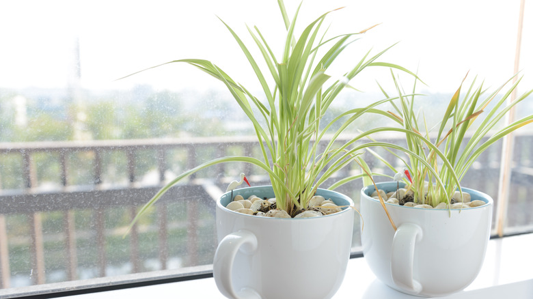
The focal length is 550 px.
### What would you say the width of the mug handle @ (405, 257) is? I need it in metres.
0.019 metres

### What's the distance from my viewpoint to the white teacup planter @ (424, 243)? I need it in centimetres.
48.2 centimetres

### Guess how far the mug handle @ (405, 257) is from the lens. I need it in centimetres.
46.0 centimetres

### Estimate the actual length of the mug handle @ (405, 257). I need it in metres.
0.057 metres

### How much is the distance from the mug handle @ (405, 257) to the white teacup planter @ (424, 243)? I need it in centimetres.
3.2 centimetres

